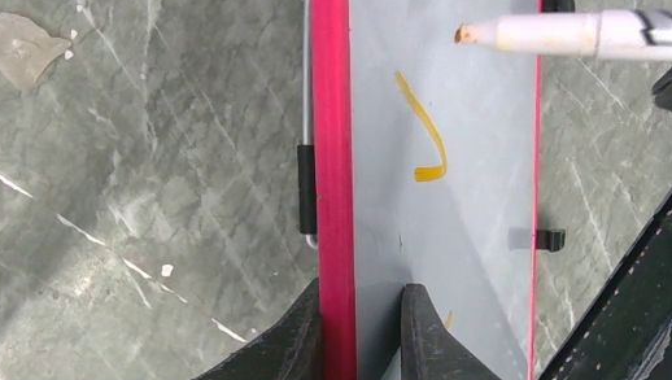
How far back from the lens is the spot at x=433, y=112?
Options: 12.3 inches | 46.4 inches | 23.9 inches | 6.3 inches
6.3 inches
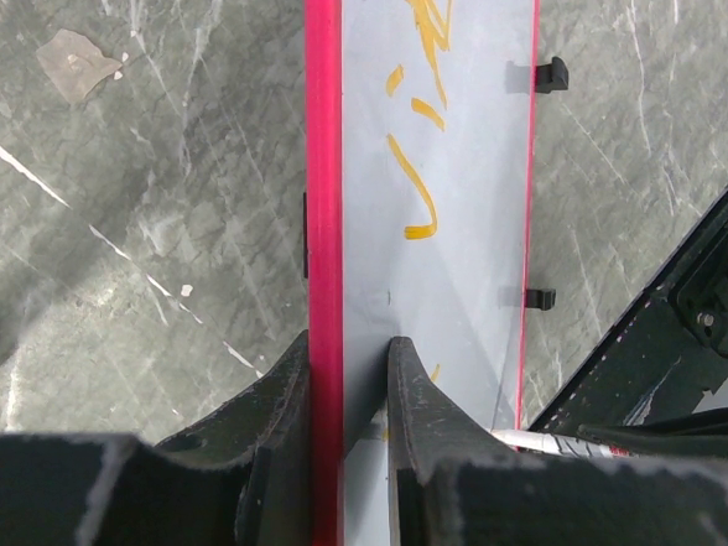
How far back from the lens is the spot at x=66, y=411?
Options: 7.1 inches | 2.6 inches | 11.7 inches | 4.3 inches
11.7 inches
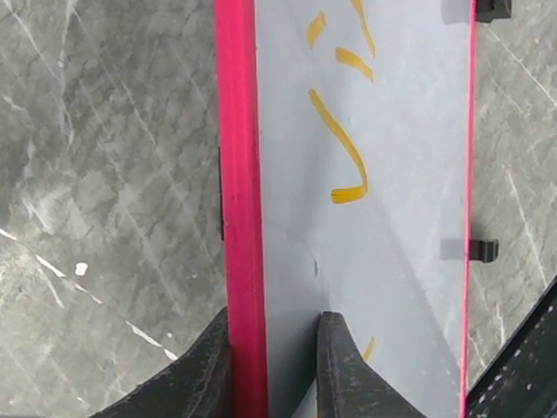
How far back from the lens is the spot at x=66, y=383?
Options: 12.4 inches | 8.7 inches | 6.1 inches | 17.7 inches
12.4 inches
